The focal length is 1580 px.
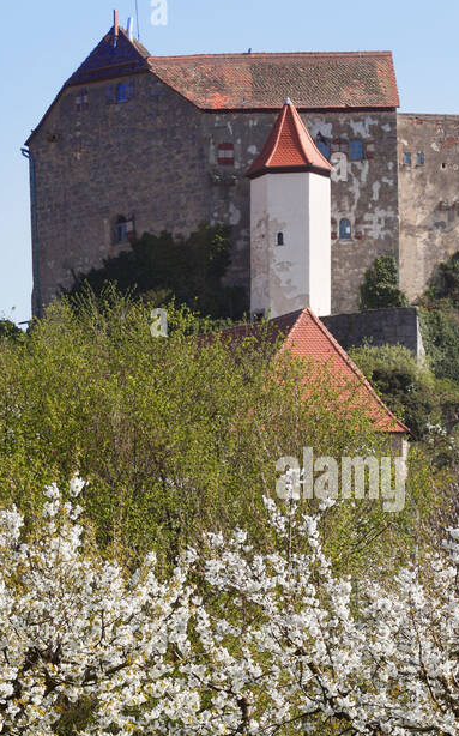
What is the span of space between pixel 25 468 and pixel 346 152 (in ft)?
162

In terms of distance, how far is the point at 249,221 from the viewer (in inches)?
2828

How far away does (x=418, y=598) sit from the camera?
15.8 m

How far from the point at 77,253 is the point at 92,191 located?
3.07 m

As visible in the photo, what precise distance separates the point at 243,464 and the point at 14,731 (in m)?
13.3

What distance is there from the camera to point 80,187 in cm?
7855

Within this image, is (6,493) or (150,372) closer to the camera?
(6,493)

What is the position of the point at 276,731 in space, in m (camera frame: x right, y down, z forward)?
(0.47, 3.74, 15.98)

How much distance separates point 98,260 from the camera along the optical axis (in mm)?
76648

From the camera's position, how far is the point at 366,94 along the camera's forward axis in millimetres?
75704

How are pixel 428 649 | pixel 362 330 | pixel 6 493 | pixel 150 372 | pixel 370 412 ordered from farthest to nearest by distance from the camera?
pixel 362 330, pixel 370 412, pixel 150 372, pixel 6 493, pixel 428 649

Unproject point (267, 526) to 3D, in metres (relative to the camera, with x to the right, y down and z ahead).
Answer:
(0.61, 2.54, 25.20)

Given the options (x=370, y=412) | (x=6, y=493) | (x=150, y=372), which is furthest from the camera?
(x=370, y=412)

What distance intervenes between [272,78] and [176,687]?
62227mm

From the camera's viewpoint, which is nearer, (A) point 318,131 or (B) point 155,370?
(B) point 155,370

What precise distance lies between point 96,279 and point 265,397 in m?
43.5

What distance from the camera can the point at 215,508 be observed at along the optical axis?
26934 millimetres

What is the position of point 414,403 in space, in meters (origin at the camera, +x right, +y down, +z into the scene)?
(7.01, 1.32, 59.79)

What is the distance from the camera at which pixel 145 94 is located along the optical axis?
77.0m

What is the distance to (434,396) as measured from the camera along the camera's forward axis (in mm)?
61136

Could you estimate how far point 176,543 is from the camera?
87.2 feet

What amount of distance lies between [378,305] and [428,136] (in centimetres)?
1028

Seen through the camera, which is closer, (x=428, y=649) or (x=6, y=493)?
(x=428, y=649)
